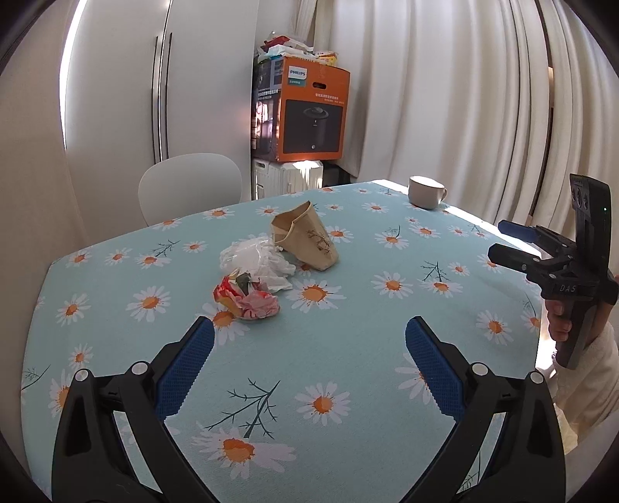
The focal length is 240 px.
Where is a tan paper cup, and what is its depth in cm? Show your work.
Location: (305, 241)
Edge pixels: (287, 211), (318, 270)
Size in pixels = sqrt((318 - 287)^2 + (270 - 211)^2) = 67 px
Actual size ≈ 8.7 cm
Depth = focal length * actual size / size in pixels = 240 * 8.7 / 67 = 31.2 cm
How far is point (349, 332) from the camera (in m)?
0.228
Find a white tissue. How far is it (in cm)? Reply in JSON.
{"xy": [257, 260], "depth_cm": 25.9}
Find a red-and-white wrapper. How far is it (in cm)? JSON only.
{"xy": [247, 299], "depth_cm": 20.9}
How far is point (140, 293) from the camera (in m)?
0.243
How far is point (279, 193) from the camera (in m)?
1.175
